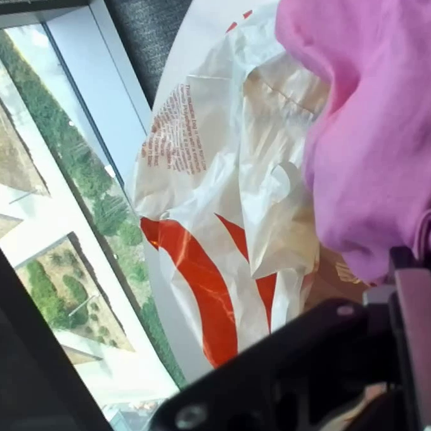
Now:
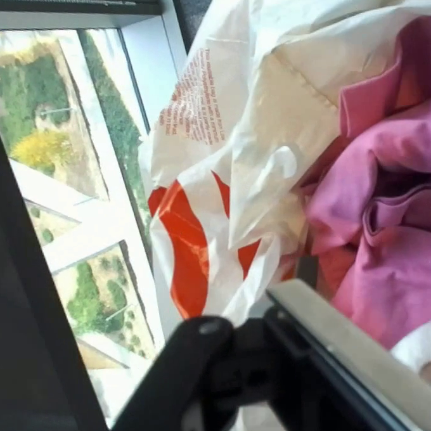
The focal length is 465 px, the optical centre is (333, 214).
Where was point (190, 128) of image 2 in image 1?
[171, 159]
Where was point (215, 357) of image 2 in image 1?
on the gripper
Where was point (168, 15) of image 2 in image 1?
[97, 5]
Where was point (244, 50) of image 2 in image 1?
[226, 85]
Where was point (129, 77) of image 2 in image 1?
[65, 73]
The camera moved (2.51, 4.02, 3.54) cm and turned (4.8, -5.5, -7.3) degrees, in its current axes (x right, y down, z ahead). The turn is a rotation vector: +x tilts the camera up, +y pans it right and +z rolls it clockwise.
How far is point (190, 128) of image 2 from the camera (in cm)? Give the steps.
In image 1: (171, 159)
Lens distortion: small
Without the rotation = (171, 159) rotated by (-4.8, 5.5, 7.3) degrees = (226, 182)
Disparity in y = 182 - 128 = 54 px
Pixels from centre = 182 - 214 = -32 px
Depth = (focal length * move down - pixels from centre * move ahead) / disparity = (465 * 4.02 - (-32) * 3.54) / 54 = (1869.3 - (-113.28)) / 54 = 1982.58 / 54 = 36.7 cm
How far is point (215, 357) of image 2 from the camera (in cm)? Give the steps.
In image 1: it moves with the camera, so can't triangulate
Estimated depth ~ 9.7 cm
